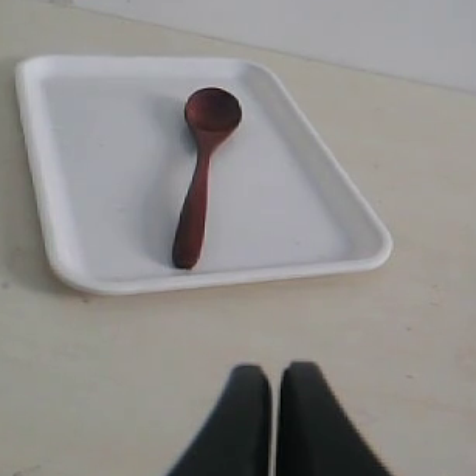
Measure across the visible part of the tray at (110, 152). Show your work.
Actual size ≈ 19.4 cm
Opposite edges: (34, 180), (327, 152)
Apparent size = √((327 - 34)² + (180 - 152)²) = 294 px
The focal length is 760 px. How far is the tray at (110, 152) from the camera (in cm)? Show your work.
Depth = focal length × actual size / apparent size = 760 × 19.4 / 294 = 50.1 cm
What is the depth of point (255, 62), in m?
0.616
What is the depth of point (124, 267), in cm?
40.2
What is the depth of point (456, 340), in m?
0.407
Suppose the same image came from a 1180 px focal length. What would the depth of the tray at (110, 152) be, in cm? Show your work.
Depth = focal length × actual size / apparent size = 1180 × 19.4 / 294 = 77.9 cm
